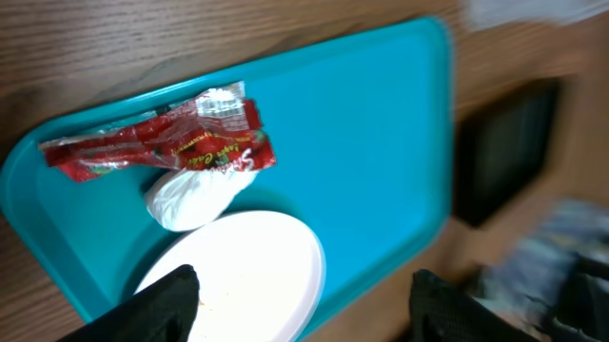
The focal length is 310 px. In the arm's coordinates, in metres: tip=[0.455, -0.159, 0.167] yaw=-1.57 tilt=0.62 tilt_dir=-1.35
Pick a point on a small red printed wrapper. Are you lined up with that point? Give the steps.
Small red printed wrapper: at (206, 136)
Spot straight below the gripper: (186, 168)
Gap right in the picture: about 0.016 m
Gap up in the picture: about 0.018 m
Picture right, in the arm's axes = (cos(yaw), sin(yaw)) = (cos(-1.57), sin(-1.57)) = (0.001, -1.000)
Picture up, in the arm's axes = (-sin(yaw), cos(yaw)) = (1.000, 0.001)
Move = gap right * picture right + gap up * picture up = 0.016 * (0.001, -1.000) + 0.018 * (1.000, 0.001) = (0.018, -0.016) m
Target = tip + move = (0.455, -0.159) + (0.018, -0.016) = (0.473, -0.175) m
Distance to move = sqrt(0.018^2 + (-0.016)^2) = 0.024 m
Lined up (within 0.02 m)? 0.024 >= 0.02, so no
